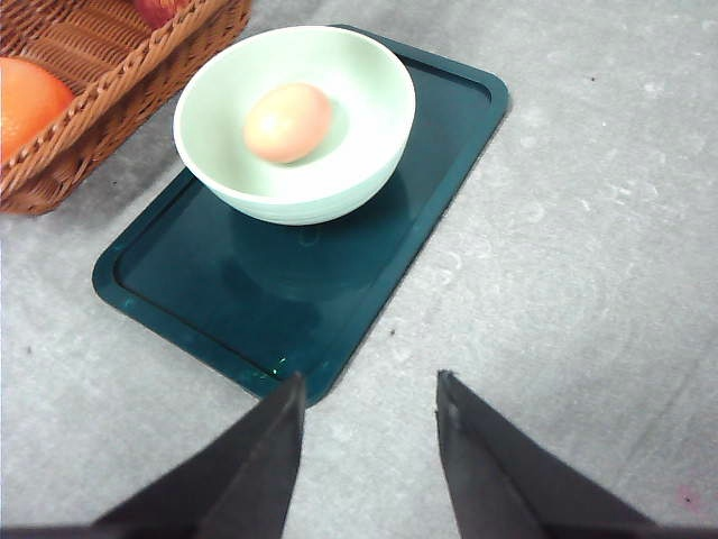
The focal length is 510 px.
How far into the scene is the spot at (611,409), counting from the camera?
about 10.1 in

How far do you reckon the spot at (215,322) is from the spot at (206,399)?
about 1.7 in

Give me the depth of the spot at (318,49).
about 12.5 in

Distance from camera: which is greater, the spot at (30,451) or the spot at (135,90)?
the spot at (135,90)

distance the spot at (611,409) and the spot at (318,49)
about 10.4 in

